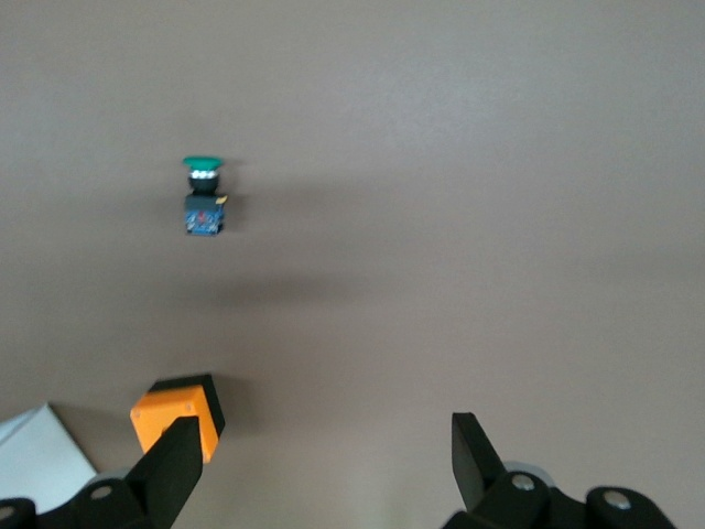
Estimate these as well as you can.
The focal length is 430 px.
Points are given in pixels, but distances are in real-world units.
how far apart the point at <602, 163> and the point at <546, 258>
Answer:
0.114 metres
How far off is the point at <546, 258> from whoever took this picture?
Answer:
0.476 metres
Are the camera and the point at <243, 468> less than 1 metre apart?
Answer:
yes
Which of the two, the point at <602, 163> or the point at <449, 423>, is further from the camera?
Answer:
the point at <449, 423>
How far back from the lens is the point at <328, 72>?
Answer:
0.425 metres
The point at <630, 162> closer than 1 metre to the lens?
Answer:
yes
